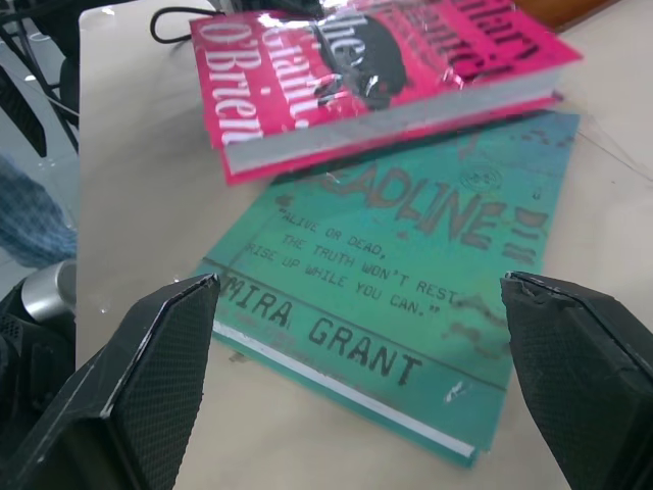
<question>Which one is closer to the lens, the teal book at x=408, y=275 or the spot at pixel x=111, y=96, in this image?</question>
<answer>teal book at x=408, y=275</answer>
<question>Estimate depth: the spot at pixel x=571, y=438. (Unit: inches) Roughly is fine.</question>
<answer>3</answer>
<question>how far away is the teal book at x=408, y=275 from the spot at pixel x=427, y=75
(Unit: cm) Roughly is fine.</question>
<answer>13</answer>
